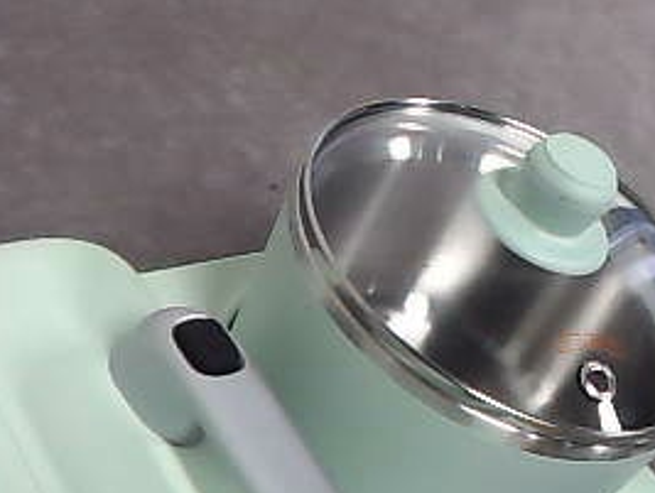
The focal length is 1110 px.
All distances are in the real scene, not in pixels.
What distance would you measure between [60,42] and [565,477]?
1.289 ft

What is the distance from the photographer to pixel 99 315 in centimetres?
36.7

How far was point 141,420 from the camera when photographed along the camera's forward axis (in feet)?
1.113

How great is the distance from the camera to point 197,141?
1.951ft

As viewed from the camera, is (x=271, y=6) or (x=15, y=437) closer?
(x=15, y=437)

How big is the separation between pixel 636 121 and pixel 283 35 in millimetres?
270

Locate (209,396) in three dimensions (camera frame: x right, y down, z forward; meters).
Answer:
(-0.033, 0.042, 0.311)

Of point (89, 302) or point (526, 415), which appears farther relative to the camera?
point (89, 302)

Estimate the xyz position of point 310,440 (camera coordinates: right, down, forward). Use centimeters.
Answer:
(-0.6, 6.2, 35.4)

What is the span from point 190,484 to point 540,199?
0.454 feet

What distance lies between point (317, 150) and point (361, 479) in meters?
0.110

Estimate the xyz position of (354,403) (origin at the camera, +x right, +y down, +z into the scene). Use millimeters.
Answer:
(8, 48, 336)

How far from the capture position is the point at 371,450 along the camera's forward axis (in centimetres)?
34.1

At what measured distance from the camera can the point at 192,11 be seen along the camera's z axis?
2.236 feet

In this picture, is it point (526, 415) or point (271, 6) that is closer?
point (526, 415)

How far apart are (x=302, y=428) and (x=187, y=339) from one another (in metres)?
0.055

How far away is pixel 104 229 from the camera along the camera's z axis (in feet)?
1.710

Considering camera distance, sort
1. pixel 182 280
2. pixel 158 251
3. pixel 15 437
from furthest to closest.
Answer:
pixel 158 251, pixel 182 280, pixel 15 437

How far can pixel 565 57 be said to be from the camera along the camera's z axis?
826mm

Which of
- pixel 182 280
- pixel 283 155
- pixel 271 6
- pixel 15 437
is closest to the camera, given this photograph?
pixel 15 437

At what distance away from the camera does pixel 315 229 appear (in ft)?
1.137

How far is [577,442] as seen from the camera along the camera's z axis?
0.327 meters

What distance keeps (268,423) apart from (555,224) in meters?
0.112
